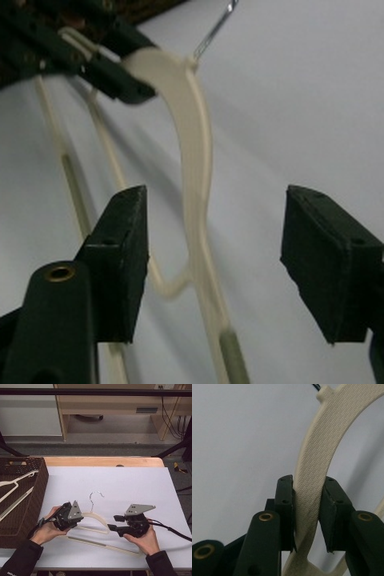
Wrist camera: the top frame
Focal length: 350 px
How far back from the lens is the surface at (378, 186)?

It's 211 mm away.

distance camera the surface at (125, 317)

Around 73 mm.

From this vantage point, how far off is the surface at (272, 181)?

It's about 224 mm away.

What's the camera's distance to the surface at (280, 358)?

I'd estimate 163 mm.

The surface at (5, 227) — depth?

Roughly 233 mm from the viewpoint.

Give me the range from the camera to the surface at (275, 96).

Its depth is about 273 mm.

